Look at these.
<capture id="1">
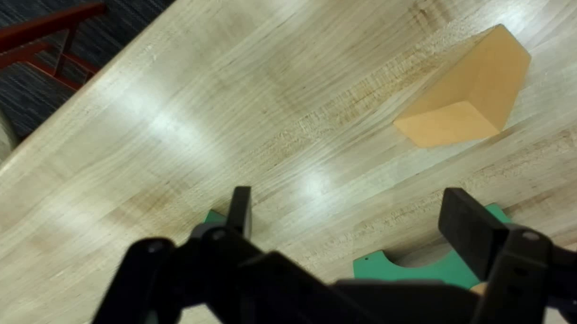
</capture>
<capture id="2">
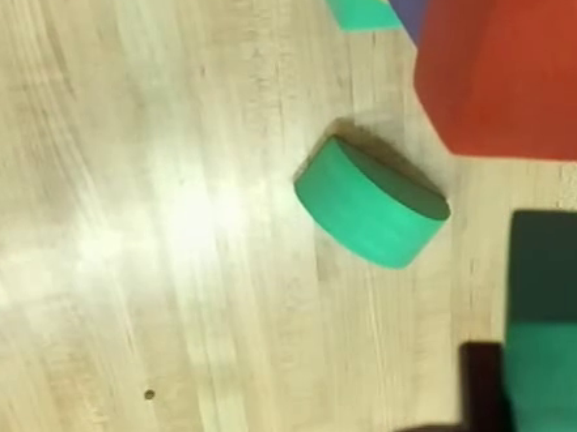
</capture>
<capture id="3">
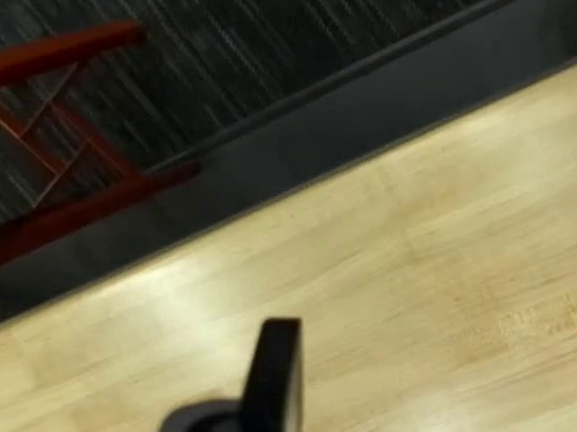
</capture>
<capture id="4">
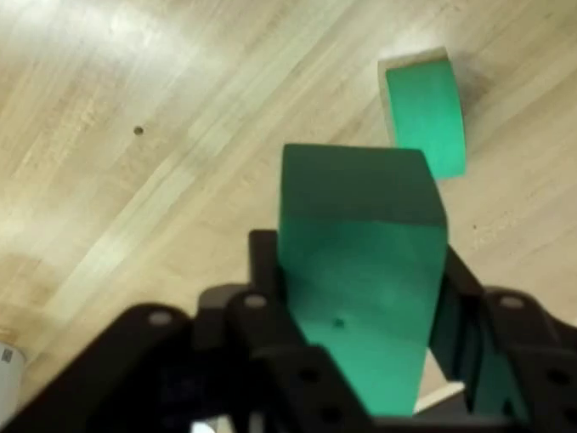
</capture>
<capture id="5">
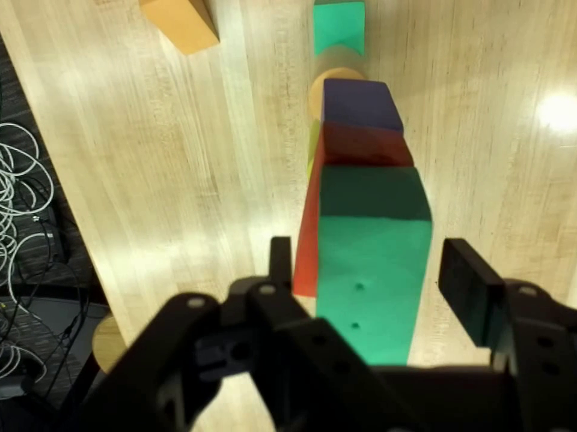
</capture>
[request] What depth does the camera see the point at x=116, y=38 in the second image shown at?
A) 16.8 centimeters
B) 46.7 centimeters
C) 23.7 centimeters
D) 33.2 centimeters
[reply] B
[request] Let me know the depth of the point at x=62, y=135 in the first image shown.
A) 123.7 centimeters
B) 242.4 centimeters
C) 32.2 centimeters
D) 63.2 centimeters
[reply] C
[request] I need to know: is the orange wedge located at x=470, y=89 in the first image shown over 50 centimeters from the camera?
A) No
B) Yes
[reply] A
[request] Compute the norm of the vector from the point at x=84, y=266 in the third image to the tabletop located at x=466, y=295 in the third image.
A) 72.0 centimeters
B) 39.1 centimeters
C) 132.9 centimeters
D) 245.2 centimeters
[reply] C
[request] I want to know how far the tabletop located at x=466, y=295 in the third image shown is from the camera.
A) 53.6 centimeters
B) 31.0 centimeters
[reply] A
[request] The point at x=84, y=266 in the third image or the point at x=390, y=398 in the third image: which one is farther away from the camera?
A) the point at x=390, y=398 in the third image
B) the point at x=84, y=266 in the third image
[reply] B
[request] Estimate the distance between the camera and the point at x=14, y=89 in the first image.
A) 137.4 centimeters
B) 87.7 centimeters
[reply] A
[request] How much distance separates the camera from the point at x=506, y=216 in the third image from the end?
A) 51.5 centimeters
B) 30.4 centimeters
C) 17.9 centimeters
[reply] A
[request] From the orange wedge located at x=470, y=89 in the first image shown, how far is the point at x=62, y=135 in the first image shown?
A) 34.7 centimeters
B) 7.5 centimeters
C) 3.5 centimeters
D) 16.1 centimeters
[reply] A
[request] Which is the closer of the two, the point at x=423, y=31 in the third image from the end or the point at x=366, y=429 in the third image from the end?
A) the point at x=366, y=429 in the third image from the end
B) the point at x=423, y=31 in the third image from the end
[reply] A
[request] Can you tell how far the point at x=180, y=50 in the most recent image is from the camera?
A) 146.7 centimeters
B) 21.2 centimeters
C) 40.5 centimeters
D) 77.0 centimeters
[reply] C
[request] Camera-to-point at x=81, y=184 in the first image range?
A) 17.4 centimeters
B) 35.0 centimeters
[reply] B
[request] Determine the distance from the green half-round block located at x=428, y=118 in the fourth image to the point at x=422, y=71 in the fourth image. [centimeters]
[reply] 2.8 centimeters
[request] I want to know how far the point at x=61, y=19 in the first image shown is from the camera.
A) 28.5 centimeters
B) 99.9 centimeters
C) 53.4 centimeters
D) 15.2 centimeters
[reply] B
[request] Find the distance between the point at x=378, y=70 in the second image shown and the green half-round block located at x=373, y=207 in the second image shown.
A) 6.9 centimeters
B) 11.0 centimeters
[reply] A
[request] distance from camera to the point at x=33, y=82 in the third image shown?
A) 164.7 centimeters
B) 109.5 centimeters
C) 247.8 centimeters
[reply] A
